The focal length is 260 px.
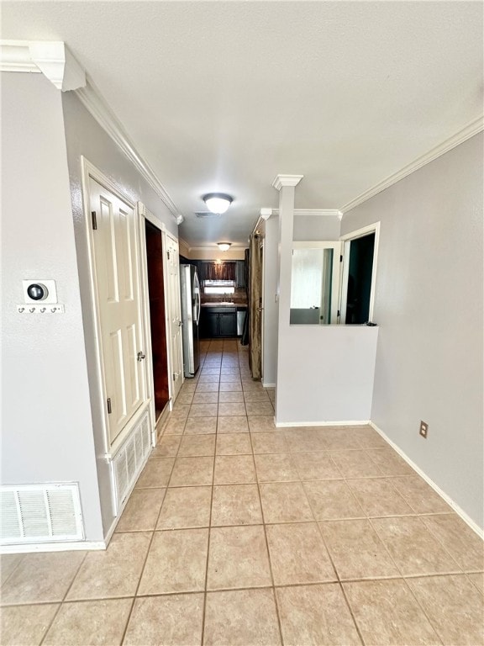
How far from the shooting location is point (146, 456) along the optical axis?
2117mm

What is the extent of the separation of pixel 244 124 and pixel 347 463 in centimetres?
252

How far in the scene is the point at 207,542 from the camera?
1.45 meters

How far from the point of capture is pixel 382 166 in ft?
6.90

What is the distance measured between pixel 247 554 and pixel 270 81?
2.36 metres

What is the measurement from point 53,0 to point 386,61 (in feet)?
4.15

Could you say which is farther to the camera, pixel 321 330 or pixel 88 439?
pixel 321 330

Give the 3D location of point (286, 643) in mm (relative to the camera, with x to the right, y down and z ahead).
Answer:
(177, 1283, 1039)

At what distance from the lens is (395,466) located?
206cm

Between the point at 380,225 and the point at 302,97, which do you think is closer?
the point at 302,97

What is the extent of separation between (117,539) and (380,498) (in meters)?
1.67

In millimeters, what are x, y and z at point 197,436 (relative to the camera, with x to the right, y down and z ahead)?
(-423, 1083, 2480)

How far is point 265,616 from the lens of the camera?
1.12 meters

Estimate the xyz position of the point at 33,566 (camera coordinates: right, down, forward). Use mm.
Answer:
(-1071, 1248, 1328)

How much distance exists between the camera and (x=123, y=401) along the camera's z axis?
1.74 meters

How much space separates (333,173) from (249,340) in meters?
2.47

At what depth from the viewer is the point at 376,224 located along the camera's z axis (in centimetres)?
256

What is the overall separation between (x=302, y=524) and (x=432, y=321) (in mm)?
1611

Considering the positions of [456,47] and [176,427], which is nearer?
[456,47]

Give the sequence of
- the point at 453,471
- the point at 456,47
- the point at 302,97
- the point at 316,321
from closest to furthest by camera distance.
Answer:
the point at 456,47 < the point at 302,97 < the point at 453,471 < the point at 316,321

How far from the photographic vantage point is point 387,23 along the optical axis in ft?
3.09

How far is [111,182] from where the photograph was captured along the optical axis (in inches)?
60.9

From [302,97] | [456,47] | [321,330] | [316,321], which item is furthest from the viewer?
[316,321]
